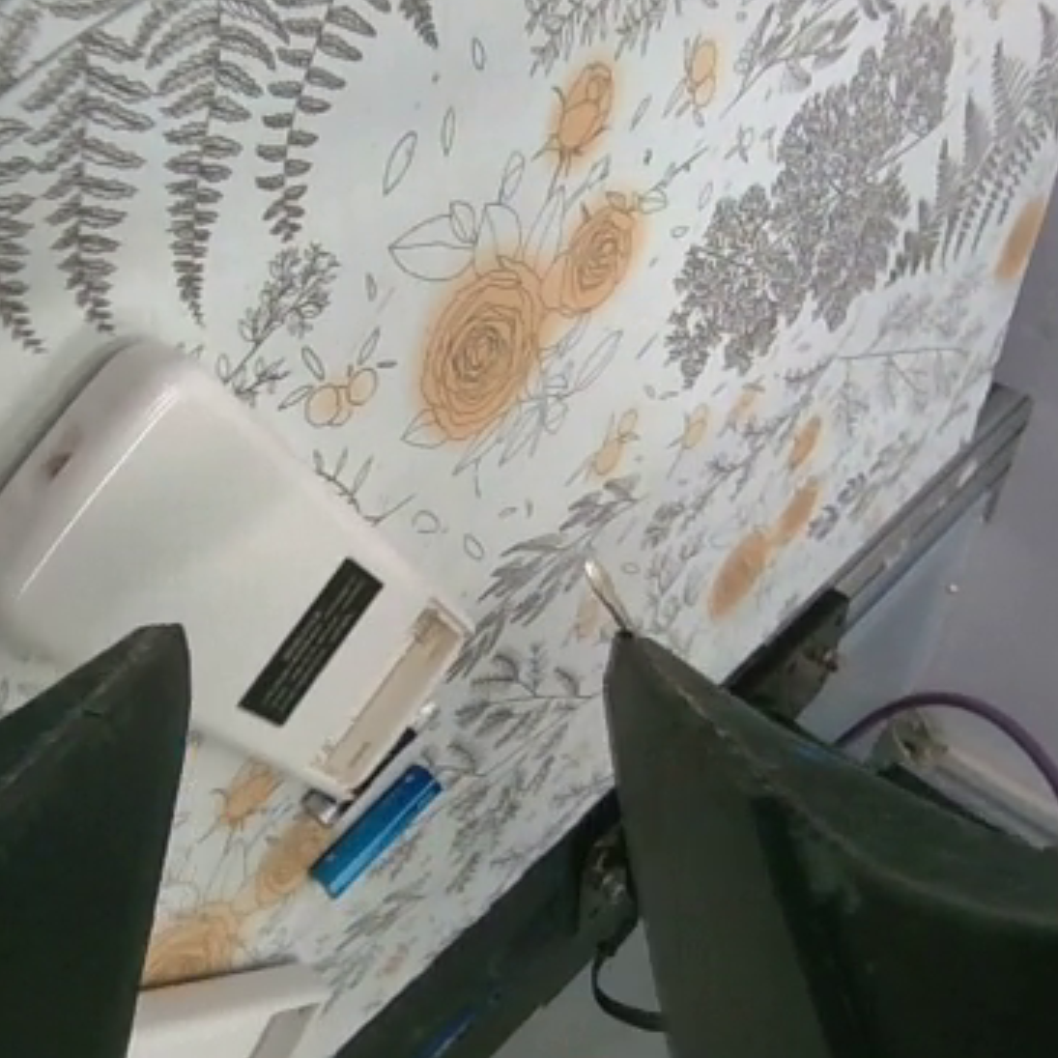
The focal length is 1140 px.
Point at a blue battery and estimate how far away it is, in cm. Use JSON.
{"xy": [381, 827], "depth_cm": 30.9}
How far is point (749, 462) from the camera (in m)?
0.397
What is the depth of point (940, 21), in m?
0.352
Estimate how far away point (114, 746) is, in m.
0.110
